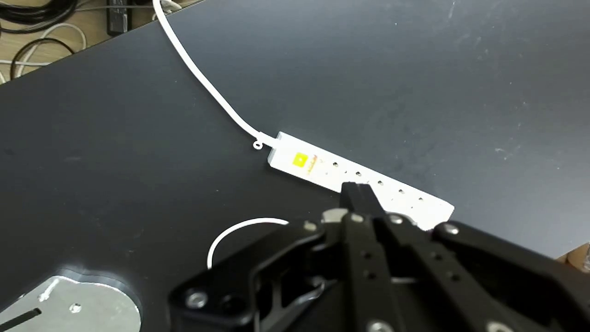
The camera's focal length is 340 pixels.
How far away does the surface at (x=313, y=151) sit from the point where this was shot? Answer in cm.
Depth: 50.4 cm.
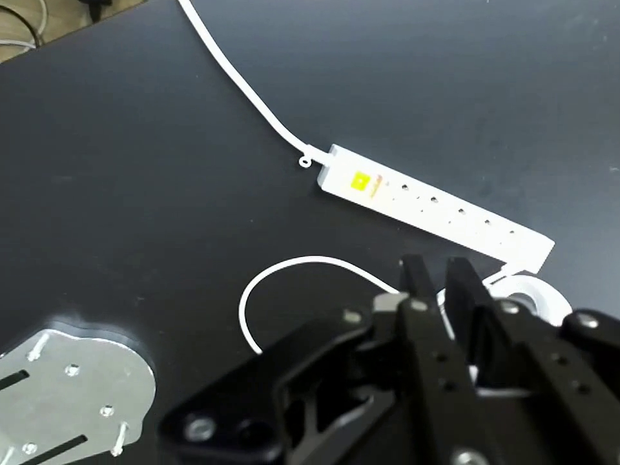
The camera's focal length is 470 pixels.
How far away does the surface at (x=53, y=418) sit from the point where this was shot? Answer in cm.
Depth: 59.6 cm.
